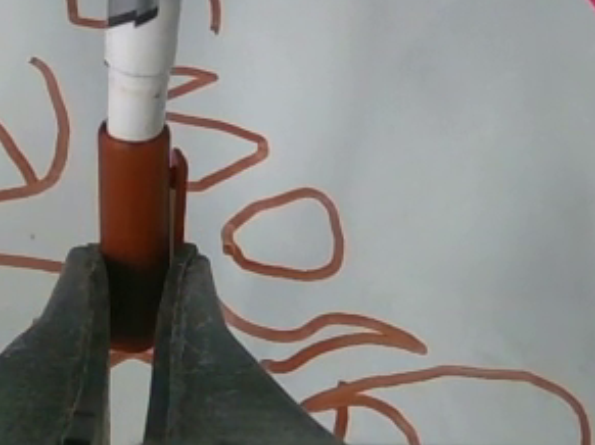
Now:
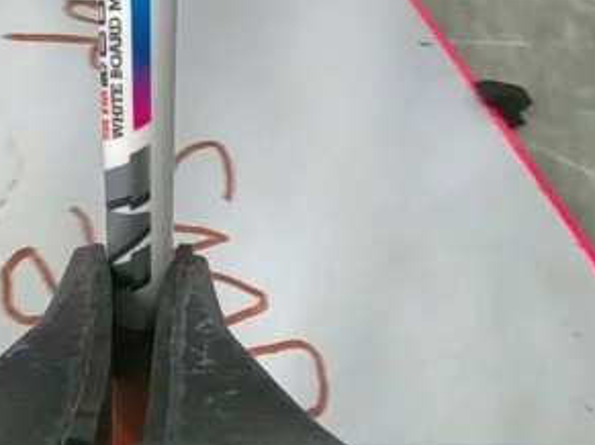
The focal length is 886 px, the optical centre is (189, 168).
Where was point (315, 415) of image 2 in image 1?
[330, 272]
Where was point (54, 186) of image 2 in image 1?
[7, 36]
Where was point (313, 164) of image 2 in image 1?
out of view
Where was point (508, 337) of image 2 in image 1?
[545, 161]
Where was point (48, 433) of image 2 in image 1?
on the gripper
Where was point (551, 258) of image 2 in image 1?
[591, 64]
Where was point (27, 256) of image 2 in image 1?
out of view
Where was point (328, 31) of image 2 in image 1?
out of view
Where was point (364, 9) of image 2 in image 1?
out of view
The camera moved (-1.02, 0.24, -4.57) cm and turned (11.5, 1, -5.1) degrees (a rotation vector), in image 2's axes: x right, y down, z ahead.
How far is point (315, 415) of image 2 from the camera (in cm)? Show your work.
Same point in image 1: (330, 272)
Lens distortion: small
With the camera's turn undone = (330, 272) rotated by (-11.5, -1, 5.1) degrees = (302, 471)
Disparity in y = 471 - 415 = 56 px
Pixels from centre = 471 - 168 = 303 px
Depth = (focal length * move down - pixels from centre * move ahead) / disparity = (886 * 0.24 - 303 * (-4.57)) / 56 = (212.64 - (-1384.71)) / 56 = 1597.35 / 56 = 28.5 cm
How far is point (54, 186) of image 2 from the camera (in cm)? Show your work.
Same point in image 1: (7, 36)
Lens distortion: small
With the camera's turn undone = (7, 36) rotated by (-11.5, -1, 5.1) degrees = (-3, 198)
Disparity in x = -3 - 54 = -57 px
Pixels from centre = -3 - 189 = -192 px
Depth = (focal length * move right - pixels from centre * move ahead) / disparity = (886 * (-1.02) - (-192) * (-4.57)) / (-57) = (-903.72 - 877.44) / (-57) = -1781.16 / (-57) = 31.2 cm
